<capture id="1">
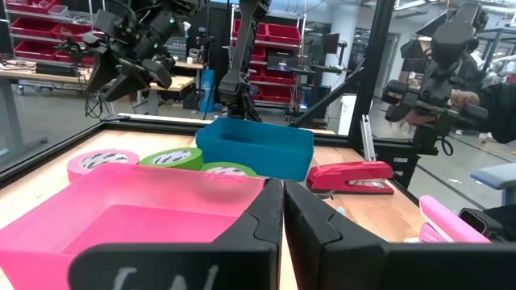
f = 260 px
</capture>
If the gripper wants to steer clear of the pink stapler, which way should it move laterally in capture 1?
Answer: left
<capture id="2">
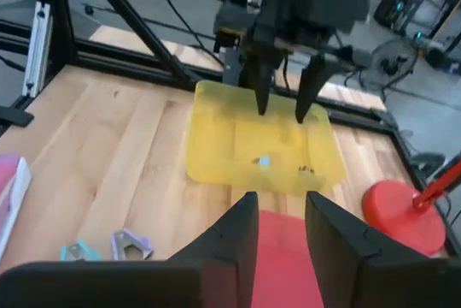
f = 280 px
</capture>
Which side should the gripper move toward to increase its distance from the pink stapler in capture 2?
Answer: right
